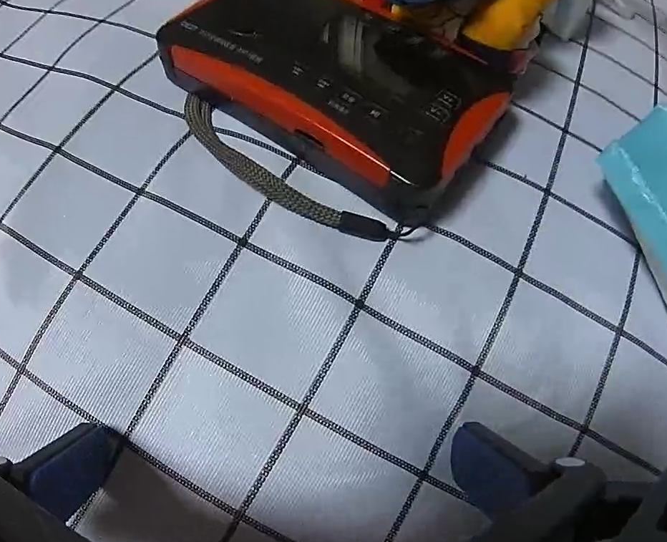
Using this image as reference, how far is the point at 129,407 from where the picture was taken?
14.2cm

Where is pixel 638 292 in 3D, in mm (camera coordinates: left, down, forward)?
(-106, 6, 163)

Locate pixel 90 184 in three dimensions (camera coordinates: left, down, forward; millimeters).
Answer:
(83, -31, 169)

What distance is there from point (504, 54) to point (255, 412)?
14.1cm

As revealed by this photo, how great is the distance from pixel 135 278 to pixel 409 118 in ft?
0.32

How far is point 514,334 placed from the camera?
0.507ft

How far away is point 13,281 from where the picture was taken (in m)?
0.15

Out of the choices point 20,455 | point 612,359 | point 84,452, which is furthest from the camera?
point 612,359

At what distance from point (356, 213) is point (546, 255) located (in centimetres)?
6.4

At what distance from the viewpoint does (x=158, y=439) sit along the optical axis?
13.9 centimetres

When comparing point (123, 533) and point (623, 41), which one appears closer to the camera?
point (123, 533)

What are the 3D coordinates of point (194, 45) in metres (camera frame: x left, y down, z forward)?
(0.046, -0.079, 0.169)

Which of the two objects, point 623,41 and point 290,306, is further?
point 623,41

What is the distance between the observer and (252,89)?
0.531 feet

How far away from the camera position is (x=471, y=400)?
0.15 m

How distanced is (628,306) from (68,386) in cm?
18.1

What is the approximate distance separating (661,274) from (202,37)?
17.4 cm

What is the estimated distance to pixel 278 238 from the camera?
0.16 metres

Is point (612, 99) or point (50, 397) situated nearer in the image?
point (50, 397)

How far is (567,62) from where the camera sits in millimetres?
213

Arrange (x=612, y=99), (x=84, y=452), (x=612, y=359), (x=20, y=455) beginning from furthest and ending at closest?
(x=612, y=99)
(x=612, y=359)
(x=20, y=455)
(x=84, y=452)

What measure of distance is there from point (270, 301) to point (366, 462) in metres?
0.05

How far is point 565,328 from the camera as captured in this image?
0.514ft
